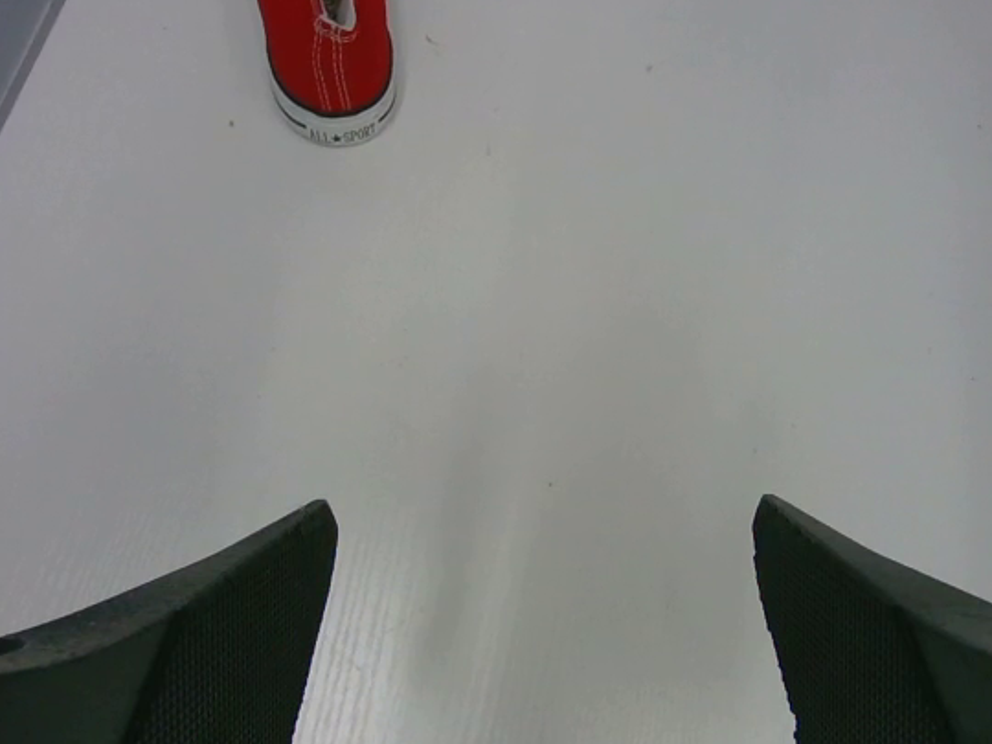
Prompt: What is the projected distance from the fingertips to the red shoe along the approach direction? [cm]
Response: 26.8 cm

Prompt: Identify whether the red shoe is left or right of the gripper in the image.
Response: left

